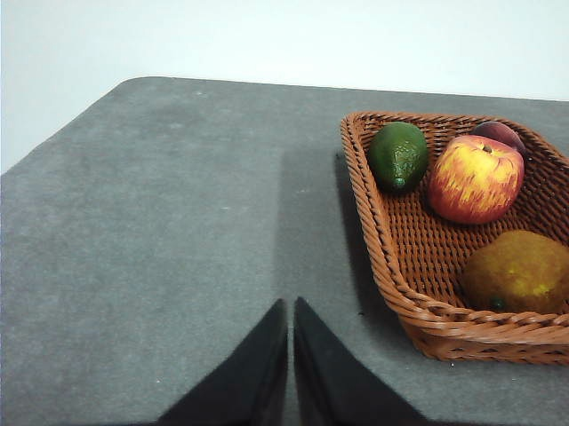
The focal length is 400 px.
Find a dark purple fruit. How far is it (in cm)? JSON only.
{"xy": [500, 133], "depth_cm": 36.7}
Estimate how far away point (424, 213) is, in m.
0.36
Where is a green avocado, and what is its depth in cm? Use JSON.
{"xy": [398, 155], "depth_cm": 35.8}
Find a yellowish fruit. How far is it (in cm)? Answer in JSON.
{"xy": [516, 270], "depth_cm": 24.0}
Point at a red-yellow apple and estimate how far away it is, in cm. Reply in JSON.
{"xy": [476, 177], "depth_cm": 31.1}
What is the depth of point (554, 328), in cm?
19.4
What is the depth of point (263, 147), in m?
0.48
